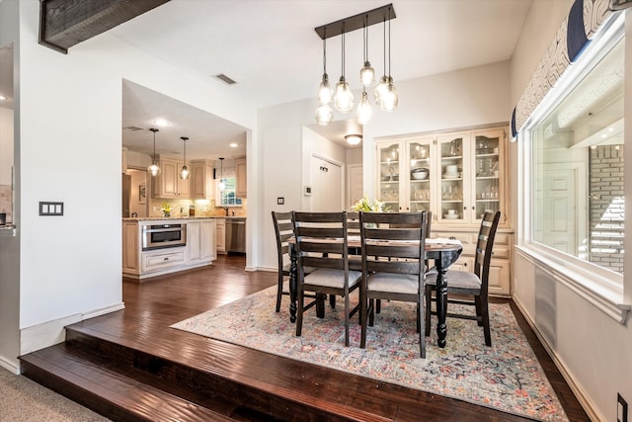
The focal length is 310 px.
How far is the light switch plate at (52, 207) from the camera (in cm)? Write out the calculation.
Edge pixels: (38, 208), (63, 208)
True size ≈ 19.6 cm
Size in the image = 63 - 38 = 25 px
Distance = focal length * true size / size in the image = 310 * 19.6 / 25 = 243.0 cm
